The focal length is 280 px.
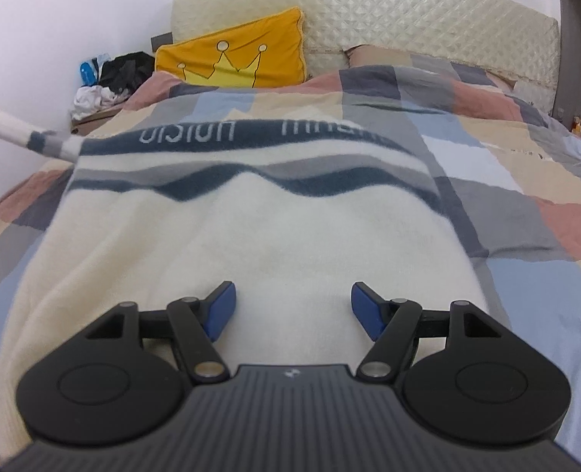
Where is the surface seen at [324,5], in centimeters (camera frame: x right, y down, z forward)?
(12.3, -87.2, 80.9)

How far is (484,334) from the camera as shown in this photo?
6.9 centimetres

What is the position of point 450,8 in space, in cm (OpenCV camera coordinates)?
(61.5, -86.8, 69.0)

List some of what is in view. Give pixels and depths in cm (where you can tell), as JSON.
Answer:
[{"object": "cream fleece sweater", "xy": [251, 231]}, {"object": "quilted headboard", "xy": [404, 21], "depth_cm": 78.1}, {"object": "yellow crown pillow", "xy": [235, 55], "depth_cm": 86.1}]

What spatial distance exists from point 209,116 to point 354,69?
44.8 centimetres

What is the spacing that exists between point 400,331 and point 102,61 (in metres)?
1.663

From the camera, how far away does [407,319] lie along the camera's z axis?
8.0cm

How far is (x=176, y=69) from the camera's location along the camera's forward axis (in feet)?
2.968

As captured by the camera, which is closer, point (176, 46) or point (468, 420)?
point (468, 420)

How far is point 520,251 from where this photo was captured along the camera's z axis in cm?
23.9

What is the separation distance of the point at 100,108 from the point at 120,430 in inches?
53.46

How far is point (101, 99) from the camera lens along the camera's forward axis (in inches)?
37.01

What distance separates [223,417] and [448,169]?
0.454 meters

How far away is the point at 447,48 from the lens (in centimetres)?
78.7

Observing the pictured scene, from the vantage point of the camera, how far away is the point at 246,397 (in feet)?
0.163

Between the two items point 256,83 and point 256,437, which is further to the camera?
point 256,83

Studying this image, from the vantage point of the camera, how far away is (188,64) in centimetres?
89.4

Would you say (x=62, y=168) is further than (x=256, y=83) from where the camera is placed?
No
